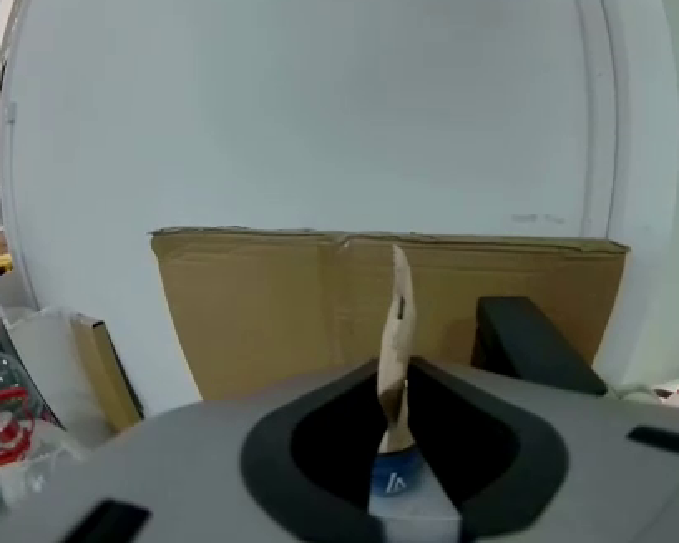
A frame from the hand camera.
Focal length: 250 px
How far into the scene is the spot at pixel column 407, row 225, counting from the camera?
Approx. 24.1 centimetres
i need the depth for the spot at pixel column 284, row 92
Approx. 23.5 centimetres
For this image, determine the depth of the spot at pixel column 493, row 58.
Approx. 15.8 centimetres
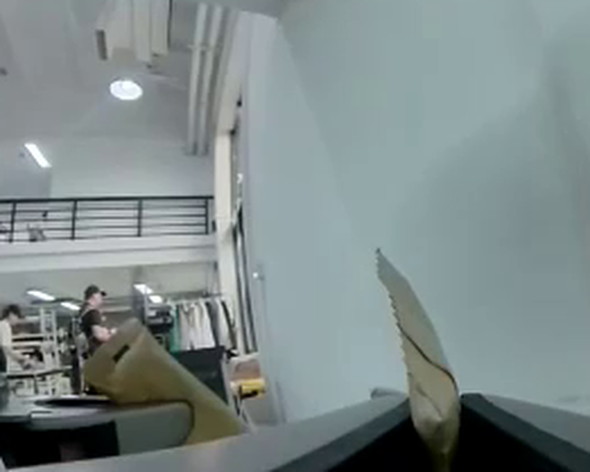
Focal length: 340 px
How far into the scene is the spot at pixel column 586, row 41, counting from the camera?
Approx. 21.4 centimetres
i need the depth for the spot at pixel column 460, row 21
Approx. 43.0 centimetres
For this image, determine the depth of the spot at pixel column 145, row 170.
Approx. 696.0 centimetres
